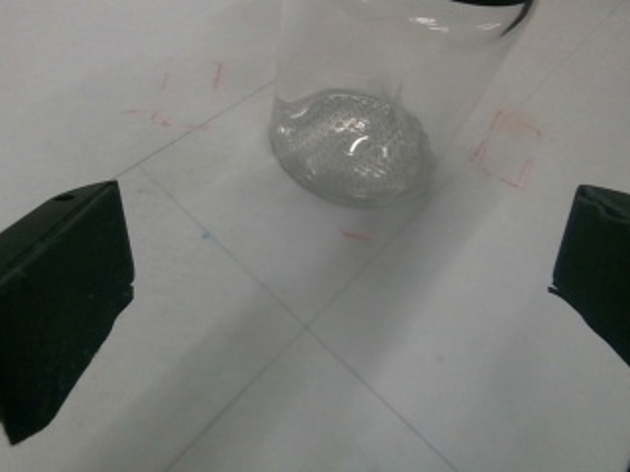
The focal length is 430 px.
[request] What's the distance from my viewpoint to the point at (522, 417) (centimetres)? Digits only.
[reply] 14.1
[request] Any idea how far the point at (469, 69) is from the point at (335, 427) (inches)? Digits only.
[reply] 7.7
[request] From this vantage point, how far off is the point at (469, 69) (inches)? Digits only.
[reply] 9.1
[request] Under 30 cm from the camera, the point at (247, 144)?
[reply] yes
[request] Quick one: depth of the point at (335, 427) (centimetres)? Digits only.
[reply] 13.0
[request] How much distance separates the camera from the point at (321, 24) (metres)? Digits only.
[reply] 0.231
